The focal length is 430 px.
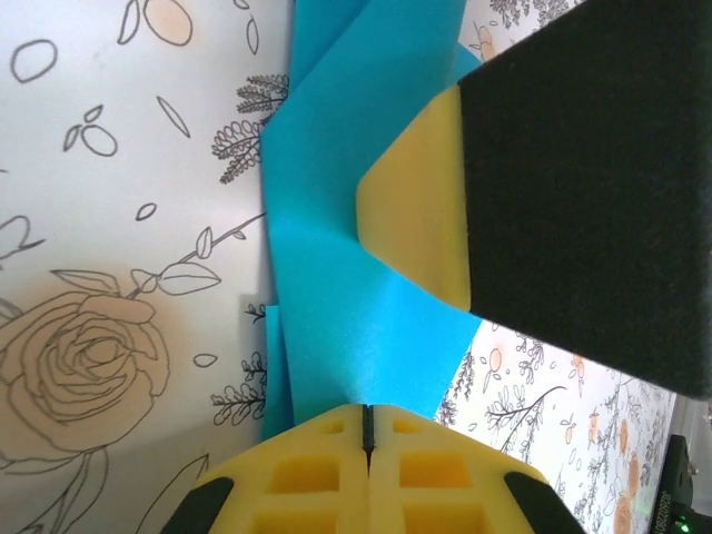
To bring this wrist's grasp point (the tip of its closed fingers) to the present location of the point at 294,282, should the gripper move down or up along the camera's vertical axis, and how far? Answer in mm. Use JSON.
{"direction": "up", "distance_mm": 31}

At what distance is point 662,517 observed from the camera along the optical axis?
0.343 meters

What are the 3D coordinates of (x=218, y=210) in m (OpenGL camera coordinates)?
(-0.029, 0.012, -0.088)

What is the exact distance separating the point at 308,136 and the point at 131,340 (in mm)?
59

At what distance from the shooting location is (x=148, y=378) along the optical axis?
77 mm

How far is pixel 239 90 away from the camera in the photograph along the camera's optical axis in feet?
0.304

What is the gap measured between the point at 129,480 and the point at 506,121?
0.277ft

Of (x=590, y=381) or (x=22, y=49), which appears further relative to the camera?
(x=590, y=381)

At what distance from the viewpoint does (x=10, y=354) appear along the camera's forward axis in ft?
0.207

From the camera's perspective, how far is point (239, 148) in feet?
0.302

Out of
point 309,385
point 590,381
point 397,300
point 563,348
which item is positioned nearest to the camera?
point 563,348

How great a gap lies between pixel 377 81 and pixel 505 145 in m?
0.066

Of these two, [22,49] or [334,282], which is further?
[334,282]

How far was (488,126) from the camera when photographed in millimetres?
65

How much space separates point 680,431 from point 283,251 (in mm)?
510

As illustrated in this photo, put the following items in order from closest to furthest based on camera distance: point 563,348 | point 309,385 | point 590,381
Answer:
point 563,348 → point 309,385 → point 590,381

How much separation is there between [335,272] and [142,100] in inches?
2.10

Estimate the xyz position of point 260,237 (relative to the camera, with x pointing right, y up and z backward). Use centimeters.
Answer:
(-2.2, 0.7, -9.5)

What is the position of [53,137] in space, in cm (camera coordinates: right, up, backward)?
(-4.9, 2.1, -6.8)

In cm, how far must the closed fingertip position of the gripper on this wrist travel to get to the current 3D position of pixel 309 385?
1.6

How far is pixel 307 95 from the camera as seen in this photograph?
10.4cm

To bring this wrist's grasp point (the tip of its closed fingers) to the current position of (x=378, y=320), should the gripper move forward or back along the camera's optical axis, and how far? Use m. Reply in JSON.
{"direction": "forward", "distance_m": 0.019}

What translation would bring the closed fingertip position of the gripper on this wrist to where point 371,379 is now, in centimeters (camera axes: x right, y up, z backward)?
(0.1, 0.6, -1.7)

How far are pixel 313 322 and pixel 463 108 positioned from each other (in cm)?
5.7

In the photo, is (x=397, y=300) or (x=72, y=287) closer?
(x=72, y=287)

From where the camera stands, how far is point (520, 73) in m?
0.061

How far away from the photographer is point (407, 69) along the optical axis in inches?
5.00
